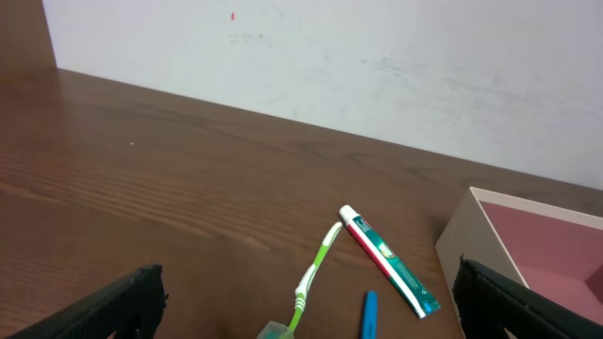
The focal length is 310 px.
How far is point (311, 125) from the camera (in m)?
0.61
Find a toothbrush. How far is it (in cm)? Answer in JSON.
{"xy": [302, 290], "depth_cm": 27.7}
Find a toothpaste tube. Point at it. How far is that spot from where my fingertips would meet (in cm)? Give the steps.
Where the fingertips would meet: pixel (301, 278), depth ~ 9.5 cm
Toothpaste tube: pixel (417, 296), depth ~ 29.3 cm
Forward = object depth - fingertip depth = 29.3 - 9.5 = 19.8 cm
Right of the fingertips ~ 11.0 cm
Down from the fingertips ~ 8.8 cm
Straight-line distance = sqrt(forward**2 + right**2 + down**2) = sqrt(19.8**2 + 11.0**2 + 8.8**2) = 24.3 cm
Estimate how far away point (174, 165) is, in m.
0.42
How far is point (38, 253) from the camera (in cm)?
26.6
